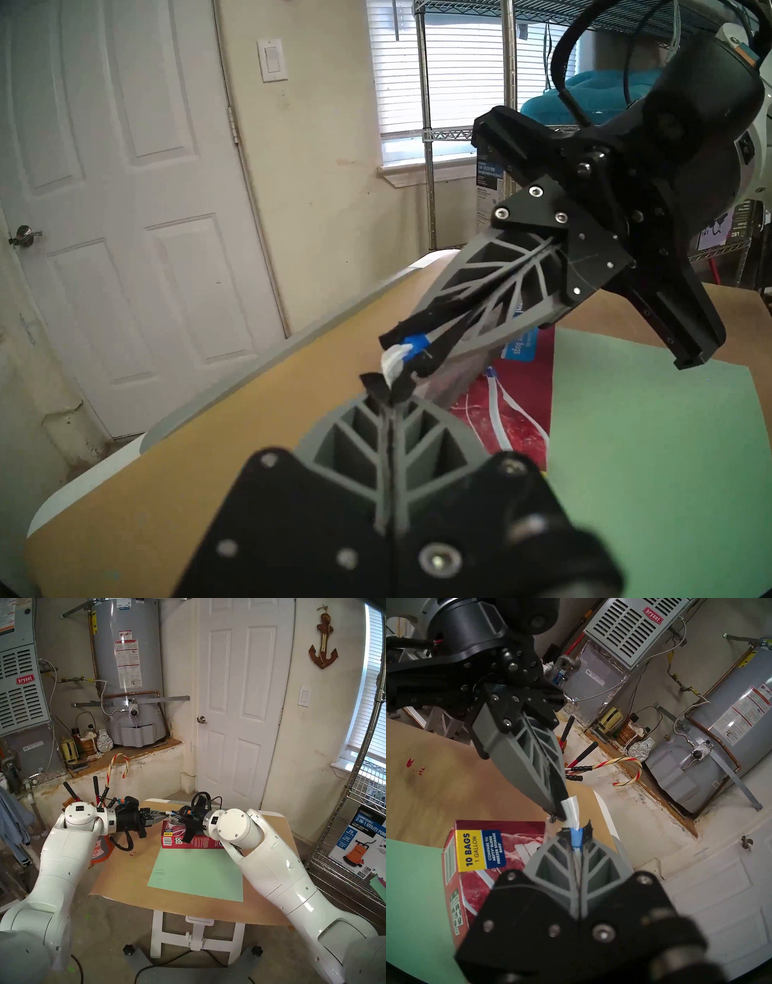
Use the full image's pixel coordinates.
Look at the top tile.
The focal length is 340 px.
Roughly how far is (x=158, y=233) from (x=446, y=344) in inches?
45.22

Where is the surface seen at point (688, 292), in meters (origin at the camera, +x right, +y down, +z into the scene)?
(0.122, -0.003, 0.121)

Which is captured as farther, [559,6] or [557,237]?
[559,6]

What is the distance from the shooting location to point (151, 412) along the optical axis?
1220 millimetres

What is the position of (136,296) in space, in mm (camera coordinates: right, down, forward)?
(-820, -8, 1046)

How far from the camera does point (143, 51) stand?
2.566 ft

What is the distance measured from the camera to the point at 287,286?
3.746 ft

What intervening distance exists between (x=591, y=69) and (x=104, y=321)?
6.500ft

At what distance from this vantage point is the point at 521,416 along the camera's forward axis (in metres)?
0.235

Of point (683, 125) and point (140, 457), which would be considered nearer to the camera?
point (683, 125)

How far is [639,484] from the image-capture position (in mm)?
172

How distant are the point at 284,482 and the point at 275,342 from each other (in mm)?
1240

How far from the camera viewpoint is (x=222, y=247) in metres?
1.063

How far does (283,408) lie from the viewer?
265 millimetres

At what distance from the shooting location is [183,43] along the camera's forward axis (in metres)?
0.806

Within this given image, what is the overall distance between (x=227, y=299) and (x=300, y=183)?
46.4cm

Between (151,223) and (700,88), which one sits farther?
(151,223)
